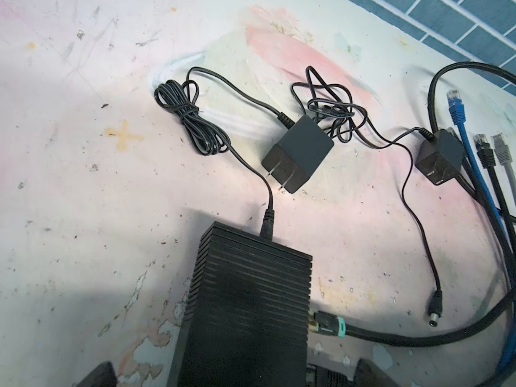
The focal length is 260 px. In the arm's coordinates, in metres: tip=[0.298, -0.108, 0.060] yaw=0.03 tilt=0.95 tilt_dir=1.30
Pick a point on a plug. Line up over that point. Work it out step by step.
Plug: at (292, 161)
Where the gripper would land: (207, 368)
Gap right in the picture ≈ 0.060 m
Gap up in the picture ≈ 0.123 m
Picture right, in the arm's axes = (cos(yaw), sin(yaw)) = (cos(0.03), sin(0.03)) = (1.000, 0.030)
Picture up, in the arm's axes = (-sin(yaw), cos(yaw)) = (-0.030, 1.000)
Move = gap right × picture right + gap up × picture up = 0.060 × (1.000, 0.030) + 0.123 × (-0.030, 1.000) = (0.056, 0.125) m
Target = tip + move = (0.298, -0.108) + (0.056, 0.125) = (0.354, 0.017) m
Length of the move = √(0.056² + 0.125²) = 0.137 m
Already lined up (within 0.02 m)? 0.137 ≥ 0.02, so no
